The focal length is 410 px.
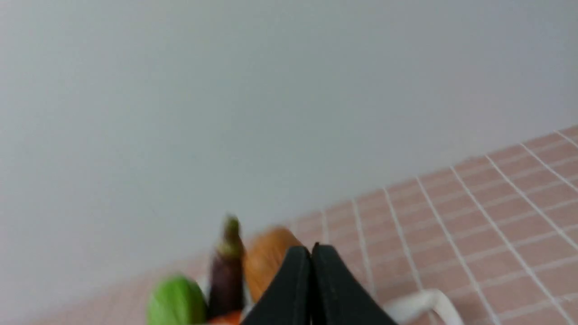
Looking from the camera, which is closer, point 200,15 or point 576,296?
point 576,296

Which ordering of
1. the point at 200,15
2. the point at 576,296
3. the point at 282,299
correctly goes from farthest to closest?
the point at 200,15, the point at 576,296, the point at 282,299

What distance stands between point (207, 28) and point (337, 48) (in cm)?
16.3

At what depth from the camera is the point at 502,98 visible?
55.0 centimetres

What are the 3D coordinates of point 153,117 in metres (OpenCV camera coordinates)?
(-0.183, -0.065, 0.551)

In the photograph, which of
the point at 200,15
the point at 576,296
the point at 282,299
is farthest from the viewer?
the point at 200,15

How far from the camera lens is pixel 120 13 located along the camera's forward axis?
1.605ft

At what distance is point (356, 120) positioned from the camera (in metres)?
0.562

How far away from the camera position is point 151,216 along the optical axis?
2.064 ft

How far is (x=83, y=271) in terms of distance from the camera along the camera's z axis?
0.684 m

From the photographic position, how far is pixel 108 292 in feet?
2.104

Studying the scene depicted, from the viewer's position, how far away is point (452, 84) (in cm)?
54.0

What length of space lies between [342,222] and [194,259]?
0.816 ft

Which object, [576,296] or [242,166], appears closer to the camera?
[576,296]

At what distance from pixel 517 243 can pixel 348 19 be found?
12.26 inches

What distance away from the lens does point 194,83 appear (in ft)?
1.741

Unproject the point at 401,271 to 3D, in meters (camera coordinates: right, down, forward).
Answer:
(0.119, 0.112, 0.436)

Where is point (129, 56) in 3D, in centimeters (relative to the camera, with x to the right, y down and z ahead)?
(-19.9, -13.8, 51.3)

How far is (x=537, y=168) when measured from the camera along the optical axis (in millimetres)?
508

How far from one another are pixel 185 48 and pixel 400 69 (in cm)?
27.4

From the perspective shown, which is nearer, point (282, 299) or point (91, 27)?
point (282, 299)

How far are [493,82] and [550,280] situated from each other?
0.919 ft

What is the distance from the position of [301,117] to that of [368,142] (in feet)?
0.336
